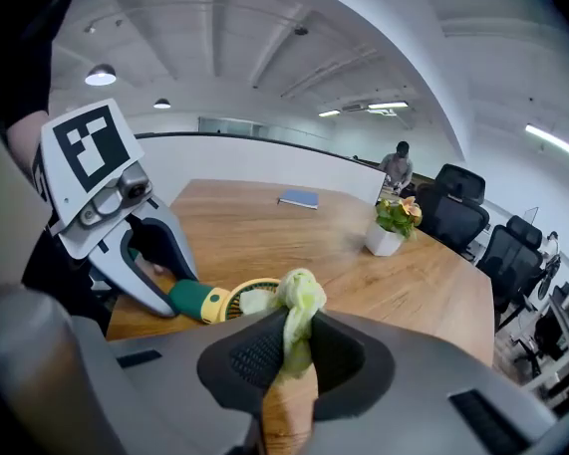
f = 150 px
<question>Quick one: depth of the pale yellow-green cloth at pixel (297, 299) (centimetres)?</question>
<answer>9.8</answer>
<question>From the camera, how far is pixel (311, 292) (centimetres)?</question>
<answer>9.9</answer>
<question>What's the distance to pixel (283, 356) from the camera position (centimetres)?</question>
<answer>8.6</answer>
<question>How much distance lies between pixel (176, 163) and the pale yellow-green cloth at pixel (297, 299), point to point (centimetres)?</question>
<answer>85.0</answer>
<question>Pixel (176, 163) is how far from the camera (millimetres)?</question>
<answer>640</answer>
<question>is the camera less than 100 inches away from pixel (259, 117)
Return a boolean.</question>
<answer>false</answer>
